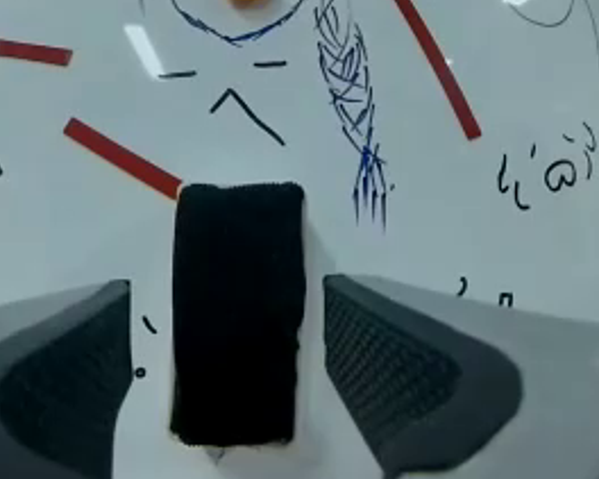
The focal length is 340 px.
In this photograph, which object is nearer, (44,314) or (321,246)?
(44,314)

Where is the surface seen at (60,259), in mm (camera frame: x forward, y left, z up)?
(152, 117, -18)

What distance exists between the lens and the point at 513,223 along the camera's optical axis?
0.191 meters

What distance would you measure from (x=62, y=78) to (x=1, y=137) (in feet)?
0.164

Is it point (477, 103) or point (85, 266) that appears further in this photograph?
point (477, 103)

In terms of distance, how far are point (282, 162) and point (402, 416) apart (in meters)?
0.122

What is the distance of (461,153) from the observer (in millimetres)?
183

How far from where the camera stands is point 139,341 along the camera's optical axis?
161mm

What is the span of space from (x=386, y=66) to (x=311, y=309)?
0.133 m

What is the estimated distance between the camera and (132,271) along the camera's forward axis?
0.520 feet

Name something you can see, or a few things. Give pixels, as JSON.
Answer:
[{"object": "eraser", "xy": [239, 296]}]

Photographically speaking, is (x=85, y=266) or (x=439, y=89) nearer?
(x=85, y=266)

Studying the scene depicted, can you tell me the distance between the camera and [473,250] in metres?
0.187

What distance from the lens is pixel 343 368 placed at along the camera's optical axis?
9.9 cm

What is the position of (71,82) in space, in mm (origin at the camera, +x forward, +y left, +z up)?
(145, 123, 78)

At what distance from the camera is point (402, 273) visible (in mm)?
180

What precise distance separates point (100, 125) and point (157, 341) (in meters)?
0.113

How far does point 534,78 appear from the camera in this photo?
0.192 m
